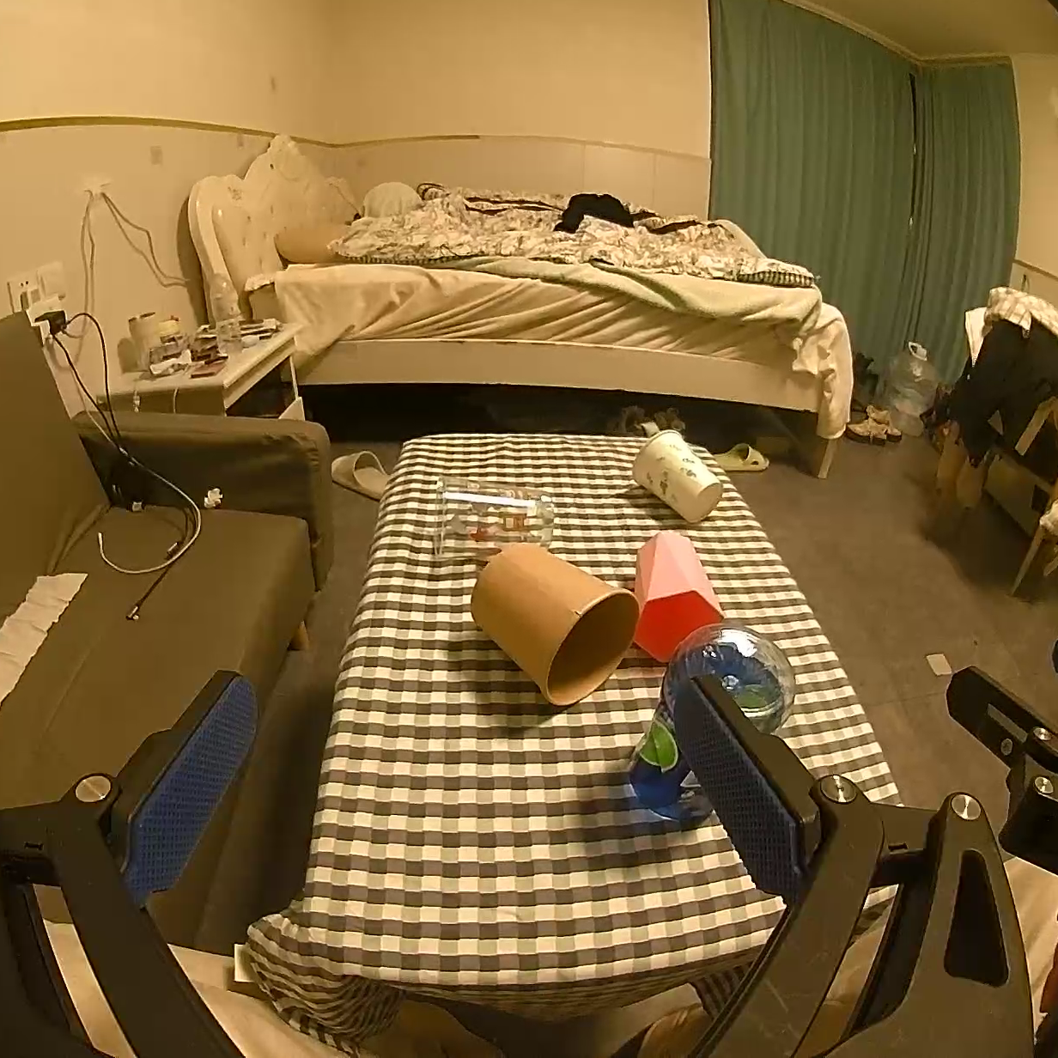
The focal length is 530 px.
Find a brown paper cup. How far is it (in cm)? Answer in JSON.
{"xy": [567, 625], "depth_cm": 29.9}
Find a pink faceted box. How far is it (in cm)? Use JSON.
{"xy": [677, 598], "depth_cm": 34.1}
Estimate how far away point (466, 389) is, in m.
1.912
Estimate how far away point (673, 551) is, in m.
0.389
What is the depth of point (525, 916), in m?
0.224
